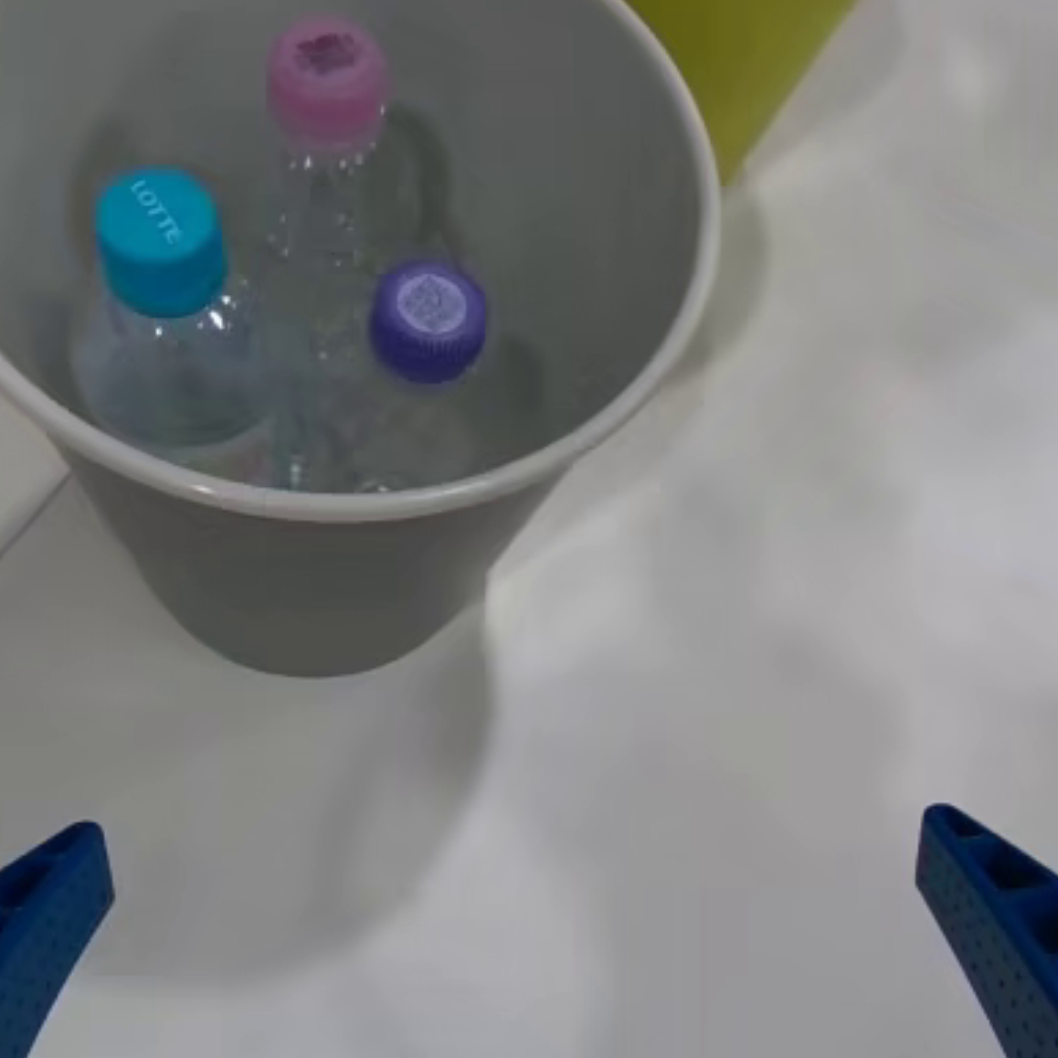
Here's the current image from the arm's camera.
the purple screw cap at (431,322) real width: 3.1cm
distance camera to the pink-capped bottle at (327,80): 29.5cm
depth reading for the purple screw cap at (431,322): 28.3cm
